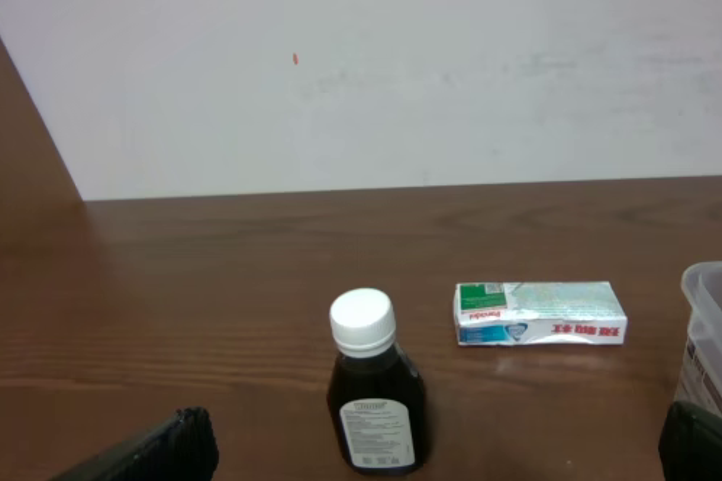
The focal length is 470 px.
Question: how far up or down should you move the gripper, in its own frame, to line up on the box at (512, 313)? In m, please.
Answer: 0.11m down.

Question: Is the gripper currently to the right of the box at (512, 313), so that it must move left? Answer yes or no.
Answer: No.

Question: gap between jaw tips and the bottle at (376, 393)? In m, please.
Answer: About 0.14m.

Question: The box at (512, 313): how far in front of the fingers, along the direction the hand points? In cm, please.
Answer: About 21cm.

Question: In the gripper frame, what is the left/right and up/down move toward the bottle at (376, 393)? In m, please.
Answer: 0.02m left and 0.09m down.

